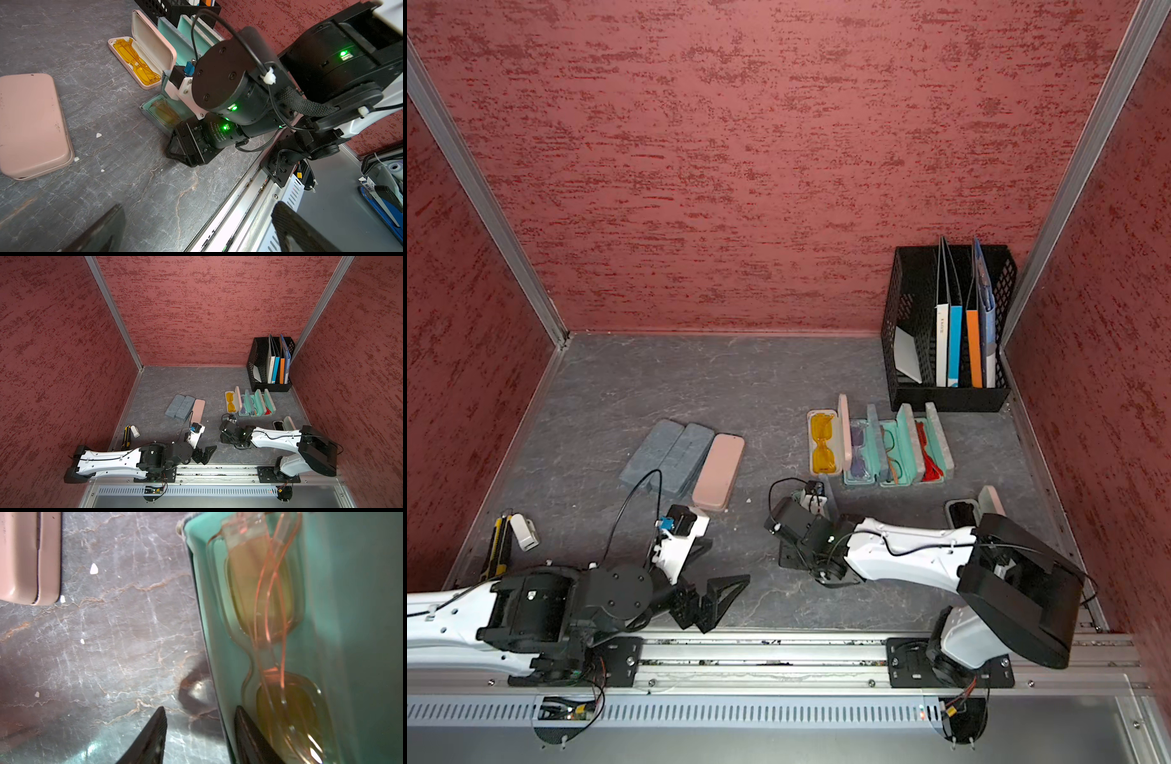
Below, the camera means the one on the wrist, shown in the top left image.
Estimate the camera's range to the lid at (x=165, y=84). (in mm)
257 mm
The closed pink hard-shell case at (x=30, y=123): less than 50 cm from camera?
Yes
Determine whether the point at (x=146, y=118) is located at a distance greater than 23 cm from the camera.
Yes
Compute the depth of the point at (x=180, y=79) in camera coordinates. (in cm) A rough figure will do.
23 cm
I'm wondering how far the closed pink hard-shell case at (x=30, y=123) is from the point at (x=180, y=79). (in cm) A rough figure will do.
23 cm
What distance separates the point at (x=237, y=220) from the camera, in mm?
292 mm
